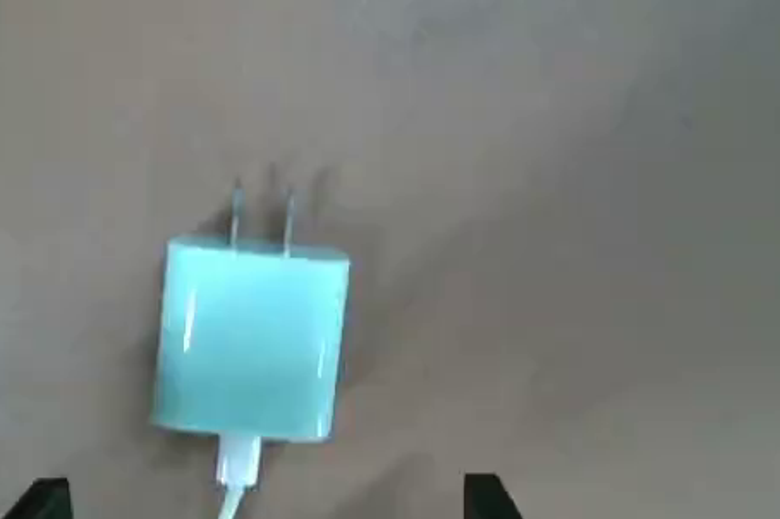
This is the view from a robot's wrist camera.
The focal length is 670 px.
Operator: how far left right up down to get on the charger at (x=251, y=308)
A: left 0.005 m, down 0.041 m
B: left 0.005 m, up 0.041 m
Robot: B
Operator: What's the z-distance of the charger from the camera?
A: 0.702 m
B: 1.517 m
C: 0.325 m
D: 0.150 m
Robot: D
